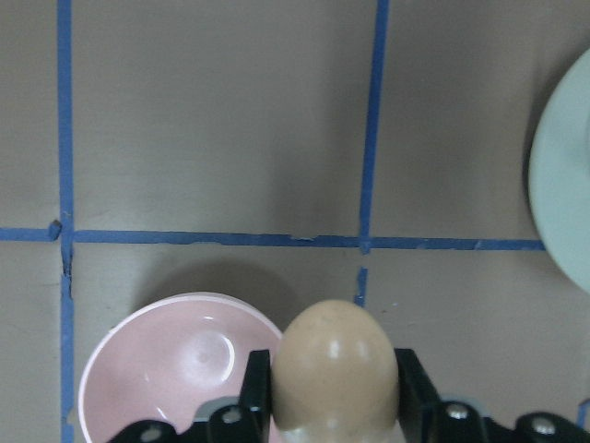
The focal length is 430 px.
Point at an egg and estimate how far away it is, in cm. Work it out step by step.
Position in the image: (335, 365)
Edges: (271, 371), (397, 371)
Span in pixels = 397 - 271 = 126 px
Real span ≈ 4.3 cm
Distance = focal length × real span / span in pixels = 430 × 4.3 / 126 = 14.7 cm
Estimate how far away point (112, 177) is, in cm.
32.9
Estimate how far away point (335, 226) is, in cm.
35.8
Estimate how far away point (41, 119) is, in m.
0.316
